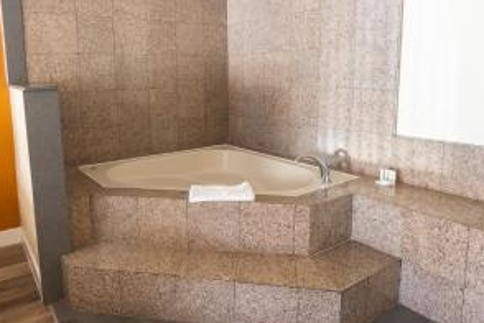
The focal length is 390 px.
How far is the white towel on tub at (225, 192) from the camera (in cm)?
208.4
